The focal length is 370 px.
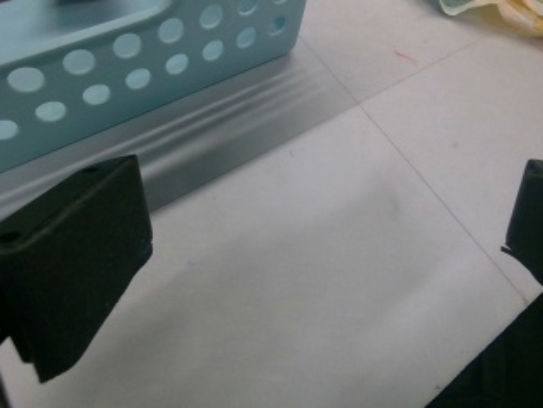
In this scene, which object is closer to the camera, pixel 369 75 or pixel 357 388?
pixel 357 388

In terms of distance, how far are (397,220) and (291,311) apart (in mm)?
56

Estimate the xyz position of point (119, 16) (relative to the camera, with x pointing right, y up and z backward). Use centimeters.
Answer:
(-6.9, 8.6, -17.5)

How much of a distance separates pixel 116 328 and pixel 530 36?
25.2 centimetres

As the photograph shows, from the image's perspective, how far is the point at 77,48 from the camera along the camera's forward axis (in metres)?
0.110

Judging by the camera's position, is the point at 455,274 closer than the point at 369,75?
Yes

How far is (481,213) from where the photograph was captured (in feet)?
0.486

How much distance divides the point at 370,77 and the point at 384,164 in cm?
4.8

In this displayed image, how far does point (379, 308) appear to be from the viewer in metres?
0.130

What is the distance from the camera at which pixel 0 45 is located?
0.162m

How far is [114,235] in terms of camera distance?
0.249 feet

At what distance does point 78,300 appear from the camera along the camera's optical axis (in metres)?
0.067

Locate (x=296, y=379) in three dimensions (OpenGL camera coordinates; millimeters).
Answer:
(8, -57, -119)

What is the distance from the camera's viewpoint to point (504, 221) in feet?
0.484

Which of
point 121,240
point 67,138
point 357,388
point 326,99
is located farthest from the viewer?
point 326,99

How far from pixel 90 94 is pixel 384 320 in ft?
0.416

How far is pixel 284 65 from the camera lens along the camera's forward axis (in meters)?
0.173
